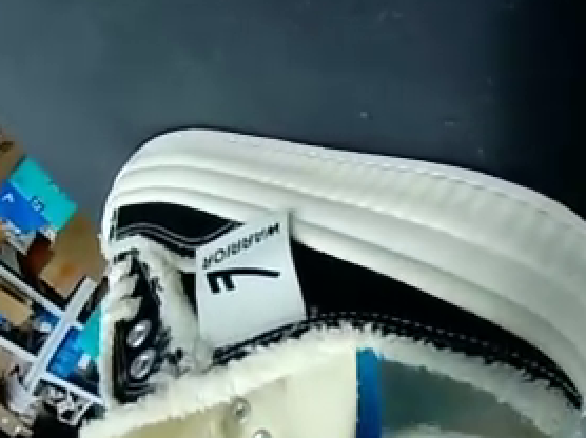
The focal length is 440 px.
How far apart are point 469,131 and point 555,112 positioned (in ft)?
0.08

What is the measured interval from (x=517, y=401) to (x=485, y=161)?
0.06 m

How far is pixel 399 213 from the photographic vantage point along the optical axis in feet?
0.36

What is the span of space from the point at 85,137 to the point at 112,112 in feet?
0.26

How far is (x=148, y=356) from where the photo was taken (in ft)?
0.43

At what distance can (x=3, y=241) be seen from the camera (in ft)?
7.82

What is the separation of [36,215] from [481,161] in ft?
5.22

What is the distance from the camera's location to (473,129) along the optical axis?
9.9 centimetres

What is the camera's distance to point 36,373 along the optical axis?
267.7 cm

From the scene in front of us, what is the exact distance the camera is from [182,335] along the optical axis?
0.417 feet

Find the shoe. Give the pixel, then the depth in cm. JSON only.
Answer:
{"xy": [365, 260], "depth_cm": 10.9}

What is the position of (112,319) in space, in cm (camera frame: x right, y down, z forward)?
(-7.3, 3.6, 16.5)

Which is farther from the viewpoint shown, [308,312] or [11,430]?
[11,430]

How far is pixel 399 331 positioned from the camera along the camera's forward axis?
0.09 meters

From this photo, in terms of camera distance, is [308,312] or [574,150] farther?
[308,312]

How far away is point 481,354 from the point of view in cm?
8.5

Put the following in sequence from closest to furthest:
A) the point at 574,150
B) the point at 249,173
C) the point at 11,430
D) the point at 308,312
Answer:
the point at 574,150
the point at 308,312
the point at 249,173
the point at 11,430

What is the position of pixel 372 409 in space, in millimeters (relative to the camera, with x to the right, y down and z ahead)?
(19, 45, 98)
